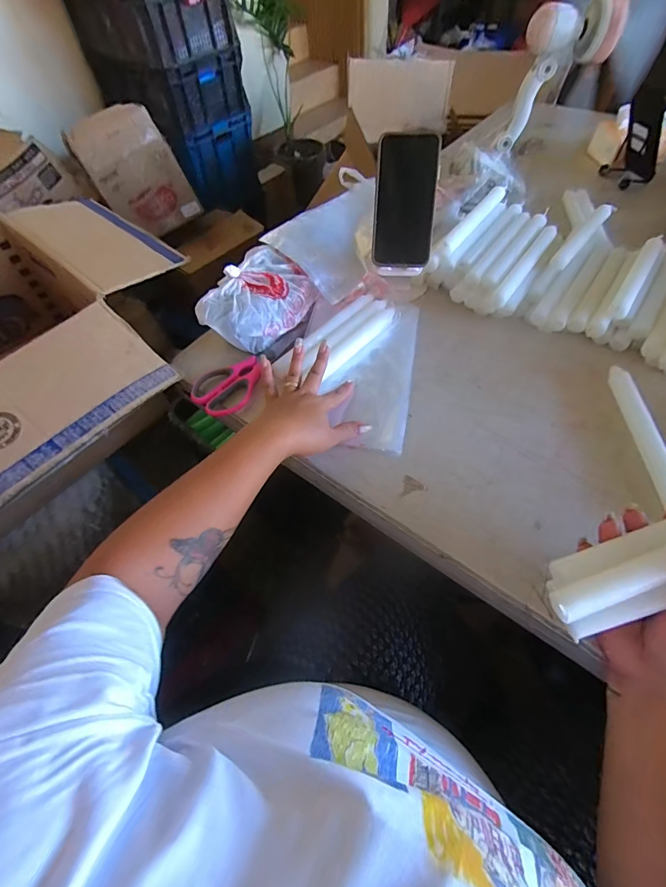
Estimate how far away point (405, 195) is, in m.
0.533
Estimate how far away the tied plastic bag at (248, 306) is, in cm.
54.7
